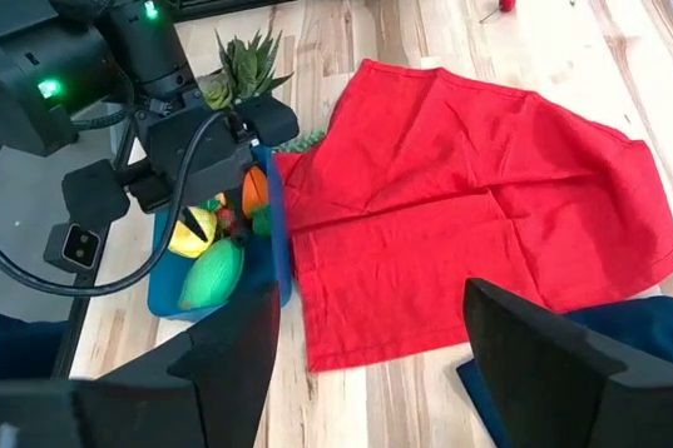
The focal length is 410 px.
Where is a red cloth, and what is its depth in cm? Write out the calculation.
Position in the image: (460, 183)
Edge pixels: (290, 230), (646, 147)
Size in pixels = sqrt((646 - 290)^2 + (230 - 147)^2) = 366 px
Real size ≈ 37.5 cm
Distance = focal length * real size / size in pixels = 410 * 37.5 / 366 = 42.0 cm
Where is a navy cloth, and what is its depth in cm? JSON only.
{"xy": [658, 324], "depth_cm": 32.0}
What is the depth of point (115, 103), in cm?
26.5
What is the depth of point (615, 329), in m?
0.33
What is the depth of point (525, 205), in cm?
40.9
